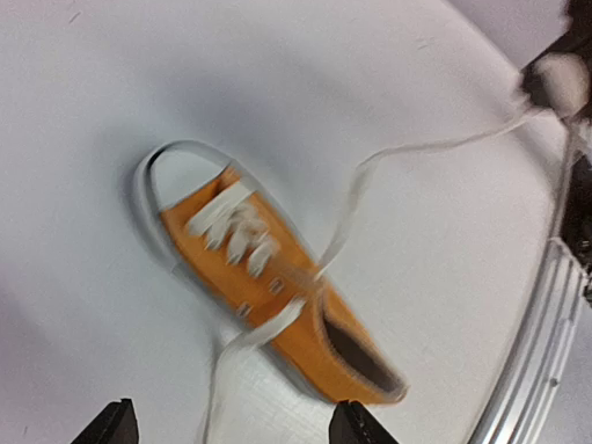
### Does the hand's line of travel pass the shoe at x=214, y=225 at a distance of 21 millimetres or less?
no

### Estimate how much forward motion is left before the fingertips draw even with the shoe at x=214, y=225.
171 millimetres

